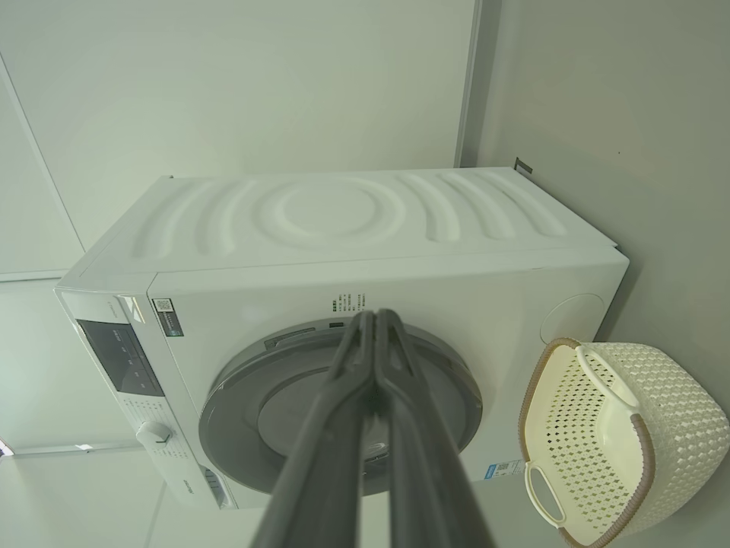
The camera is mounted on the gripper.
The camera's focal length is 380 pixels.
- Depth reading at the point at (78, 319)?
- 505 mm
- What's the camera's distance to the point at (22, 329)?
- 1148 mm
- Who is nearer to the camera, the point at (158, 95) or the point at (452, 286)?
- the point at (452, 286)
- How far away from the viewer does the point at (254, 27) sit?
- 833 mm
